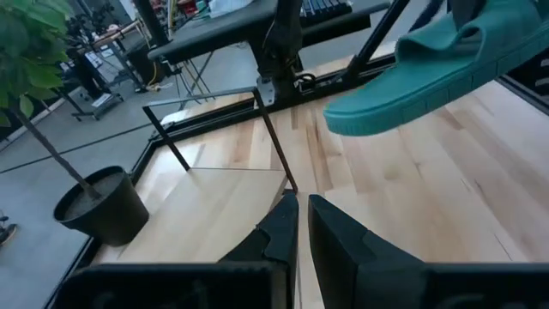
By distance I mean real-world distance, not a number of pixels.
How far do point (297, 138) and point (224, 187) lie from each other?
18.3 cm

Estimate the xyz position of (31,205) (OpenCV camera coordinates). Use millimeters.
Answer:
(-2132, 419, 2385)

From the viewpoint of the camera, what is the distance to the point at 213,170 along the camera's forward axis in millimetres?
463

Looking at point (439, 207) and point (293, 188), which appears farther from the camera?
point (293, 188)

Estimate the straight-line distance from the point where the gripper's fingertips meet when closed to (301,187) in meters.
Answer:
0.324

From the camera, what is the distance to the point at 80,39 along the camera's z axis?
3.579 m

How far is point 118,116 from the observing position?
134.67 inches

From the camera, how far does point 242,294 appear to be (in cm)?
3.6

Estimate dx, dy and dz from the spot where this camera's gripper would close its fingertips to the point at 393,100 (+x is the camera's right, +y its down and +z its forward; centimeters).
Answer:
(8.5, -6.5, 11.6)

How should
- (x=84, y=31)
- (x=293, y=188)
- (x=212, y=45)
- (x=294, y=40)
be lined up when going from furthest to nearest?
(x=84, y=31)
(x=212, y=45)
(x=294, y=40)
(x=293, y=188)

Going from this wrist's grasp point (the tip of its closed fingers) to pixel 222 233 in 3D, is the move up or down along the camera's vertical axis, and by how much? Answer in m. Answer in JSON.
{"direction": "down", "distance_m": 0.077}

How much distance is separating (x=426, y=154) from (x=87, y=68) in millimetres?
4505

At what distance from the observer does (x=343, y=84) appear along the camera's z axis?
60.1 centimetres

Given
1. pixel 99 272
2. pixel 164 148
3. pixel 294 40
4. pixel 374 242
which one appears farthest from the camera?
pixel 164 148

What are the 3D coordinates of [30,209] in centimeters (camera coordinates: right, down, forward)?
(-209.1, 43.9, 233.2)

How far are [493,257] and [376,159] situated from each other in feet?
0.630

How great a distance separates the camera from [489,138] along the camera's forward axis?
1.249ft

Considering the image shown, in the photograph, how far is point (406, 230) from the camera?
1.057ft

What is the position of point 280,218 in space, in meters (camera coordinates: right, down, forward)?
(0.001, 0.018, 0.081)

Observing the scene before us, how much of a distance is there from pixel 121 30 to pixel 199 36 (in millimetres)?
3623

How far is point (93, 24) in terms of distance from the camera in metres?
3.627

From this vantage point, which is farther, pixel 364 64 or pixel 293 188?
pixel 364 64

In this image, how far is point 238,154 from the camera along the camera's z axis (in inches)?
22.11

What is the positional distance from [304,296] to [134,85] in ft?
14.321

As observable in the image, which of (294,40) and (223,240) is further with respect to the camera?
(294,40)

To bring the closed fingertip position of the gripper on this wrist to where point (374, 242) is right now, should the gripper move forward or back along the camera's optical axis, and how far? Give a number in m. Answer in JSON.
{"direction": "back", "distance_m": 0.042}

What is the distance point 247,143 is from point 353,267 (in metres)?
0.528
